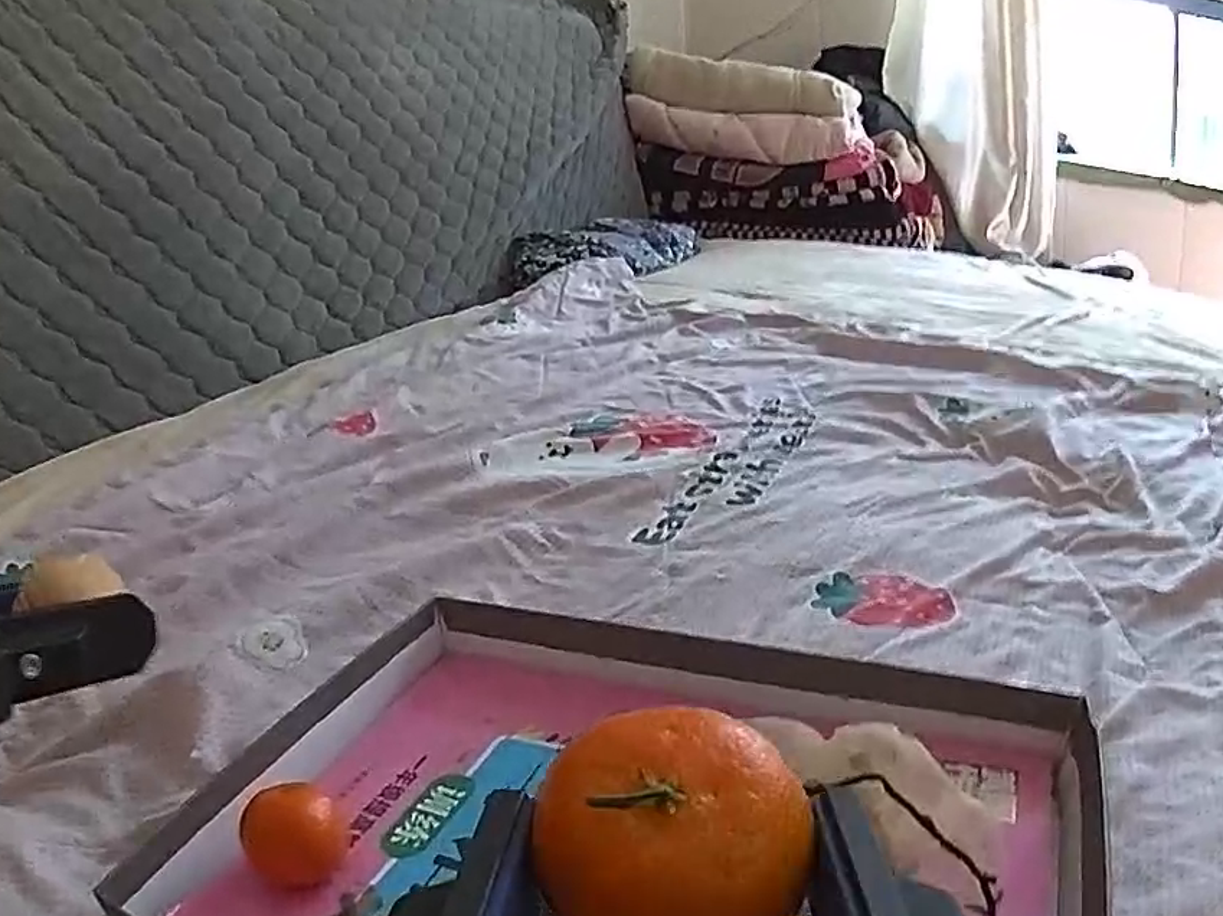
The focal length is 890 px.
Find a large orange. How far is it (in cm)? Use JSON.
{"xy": [674, 828], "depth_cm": 10.3}
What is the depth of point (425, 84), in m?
1.149
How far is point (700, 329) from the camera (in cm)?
94.9
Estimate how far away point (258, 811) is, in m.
0.281
